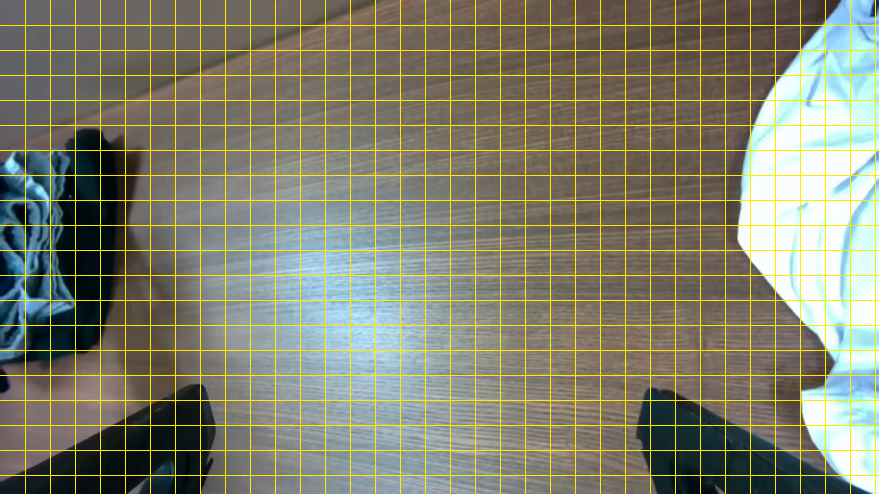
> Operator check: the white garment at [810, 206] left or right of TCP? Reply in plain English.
Going by the photo, right.
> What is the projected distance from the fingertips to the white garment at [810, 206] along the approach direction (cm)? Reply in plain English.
That'd be 15.8 cm.
